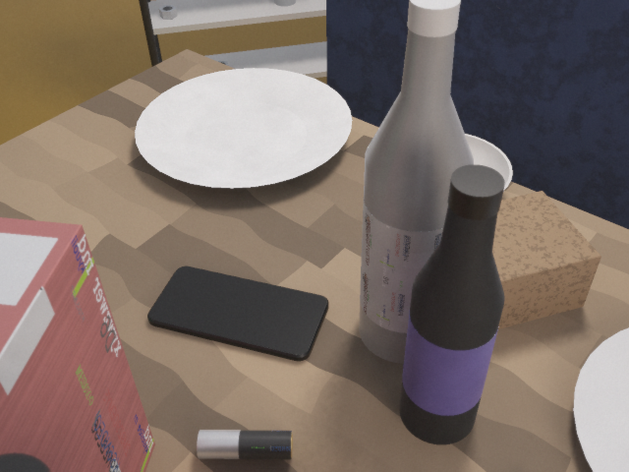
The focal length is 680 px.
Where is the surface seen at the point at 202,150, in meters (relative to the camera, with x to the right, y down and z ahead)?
(-0.132, -0.101, 0.807)

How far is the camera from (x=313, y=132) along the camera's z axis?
82.7cm

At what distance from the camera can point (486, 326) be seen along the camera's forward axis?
43.3cm

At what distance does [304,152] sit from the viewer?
2.607 feet

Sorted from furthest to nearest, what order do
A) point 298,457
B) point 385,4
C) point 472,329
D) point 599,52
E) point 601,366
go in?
point 385,4
point 599,52
point 601,366
point 298,457
point 472,329

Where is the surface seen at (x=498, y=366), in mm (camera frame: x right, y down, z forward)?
(155, 109, 573)

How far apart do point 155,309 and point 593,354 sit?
378 mm

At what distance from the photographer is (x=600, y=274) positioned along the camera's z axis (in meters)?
0.649

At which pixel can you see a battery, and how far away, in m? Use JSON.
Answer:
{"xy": [245, 444], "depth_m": 0.502}

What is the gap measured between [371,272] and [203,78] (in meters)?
0.477

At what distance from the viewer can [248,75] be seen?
0.905 m

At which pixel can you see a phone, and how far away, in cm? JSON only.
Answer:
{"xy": [241, 313], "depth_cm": 61.2}

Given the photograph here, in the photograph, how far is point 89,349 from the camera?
39.6 centimetres

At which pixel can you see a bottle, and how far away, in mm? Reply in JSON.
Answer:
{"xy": [410, 178], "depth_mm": 451}

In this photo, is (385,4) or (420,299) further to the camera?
(385,4)

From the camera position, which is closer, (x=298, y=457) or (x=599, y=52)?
(x=298, y=457)

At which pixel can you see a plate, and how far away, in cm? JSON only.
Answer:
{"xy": [243, 128], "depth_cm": 84.1}

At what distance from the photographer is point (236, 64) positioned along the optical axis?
1.883 m

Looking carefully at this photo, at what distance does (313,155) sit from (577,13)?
0.471 m

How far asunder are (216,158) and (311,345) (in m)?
0.301

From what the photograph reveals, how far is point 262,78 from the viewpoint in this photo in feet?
2.961
